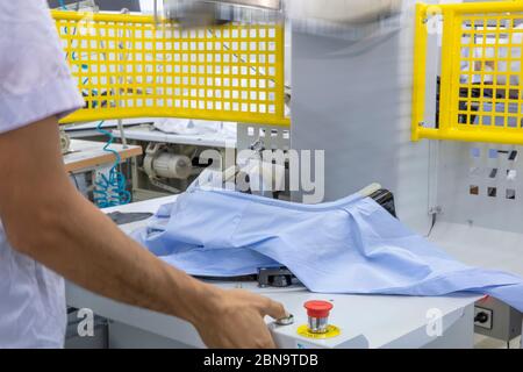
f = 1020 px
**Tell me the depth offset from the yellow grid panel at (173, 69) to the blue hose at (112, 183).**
Approx. 3.9 ft.

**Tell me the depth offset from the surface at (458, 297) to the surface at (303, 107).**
Approx. 2.2 ft.

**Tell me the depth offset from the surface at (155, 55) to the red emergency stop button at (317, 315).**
Approx. -4.6 ft.

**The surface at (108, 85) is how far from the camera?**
Approx. 11.1 ft.

